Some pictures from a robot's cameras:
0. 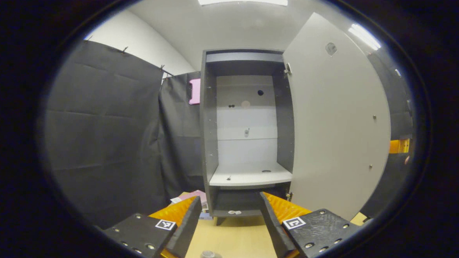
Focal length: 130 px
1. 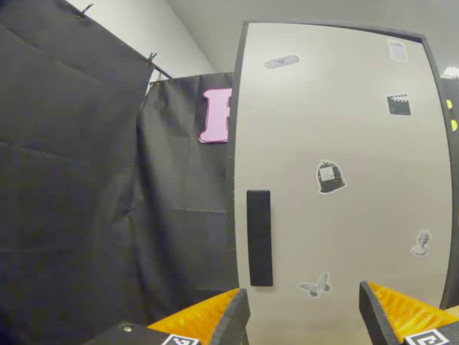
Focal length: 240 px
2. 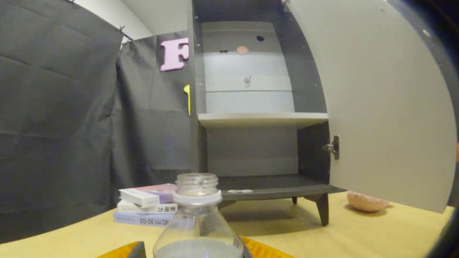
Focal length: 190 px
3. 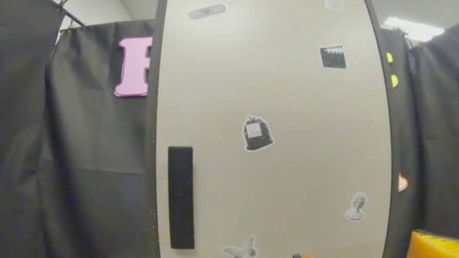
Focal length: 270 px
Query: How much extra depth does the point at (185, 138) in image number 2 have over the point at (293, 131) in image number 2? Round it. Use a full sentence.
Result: The distance from the camera to the point at (185, 138) in image number 2 exceeds that to the point at (293, 131) in image number 2 by 30 cm.
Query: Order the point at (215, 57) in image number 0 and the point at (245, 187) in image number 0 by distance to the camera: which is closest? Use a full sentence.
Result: Of the two, the point at (215, 57) in image number 0 and the point at (245, 187) in image number 0, the one nearest the camera is the point at (215, 57) in image number 0.
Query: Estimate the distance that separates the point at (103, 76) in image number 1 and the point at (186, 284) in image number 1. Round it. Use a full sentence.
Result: The point at (103, 76) in image number 1 and the point at (186, 284) in image number 1 are 115 cm apart.
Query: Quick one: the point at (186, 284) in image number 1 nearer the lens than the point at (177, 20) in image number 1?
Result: Yep.
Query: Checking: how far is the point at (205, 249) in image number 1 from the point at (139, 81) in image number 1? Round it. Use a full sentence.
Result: Measured in 3D, the distance from the point at (205, 249) in image number 1 to the point at (139, 81) in image number 1 is 105 cm.
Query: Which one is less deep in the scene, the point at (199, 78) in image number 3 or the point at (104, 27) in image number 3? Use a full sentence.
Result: In the depth comparison of the point at (199, 78) in image number 3 and the point at (104, 27) in image number 3, the closer one is the point at (199, 78) in image number 3.
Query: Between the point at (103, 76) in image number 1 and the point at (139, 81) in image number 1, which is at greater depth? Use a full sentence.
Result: Between the point at (103, 76) in image number 1 and the point at (139, 81) in image number 1, the one lying at greater depth is the point at (139, 81) in image number 1.
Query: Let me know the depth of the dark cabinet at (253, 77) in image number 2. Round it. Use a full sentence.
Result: By my estimate, the dark cabinet at (253, 77) in image number 2 is 81 cm from the camera.
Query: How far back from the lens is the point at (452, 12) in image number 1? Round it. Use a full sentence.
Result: The distance between the lens and the point at (452, 12) in image number 1 is 92 cm.
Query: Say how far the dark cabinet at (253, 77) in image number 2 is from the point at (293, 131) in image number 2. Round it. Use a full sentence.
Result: The distance of the dark cabinet at (253, 77) in image number 2 from the point at (293, 131) in image number 2 is about 31 cm.
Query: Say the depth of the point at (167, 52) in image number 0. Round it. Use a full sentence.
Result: The distance from the camera to the point at (167, 52) in image number 0 comes out to 184 cm.
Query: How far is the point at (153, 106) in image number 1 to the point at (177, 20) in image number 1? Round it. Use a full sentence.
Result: distance from the point at (153, 106) in image number 1 to the point at (177, 20) in image number 1 is roughly 180 cm
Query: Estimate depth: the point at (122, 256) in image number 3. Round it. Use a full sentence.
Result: Looking through the camera, the point at (122, 256) in image number 3 is about 86 cm away.
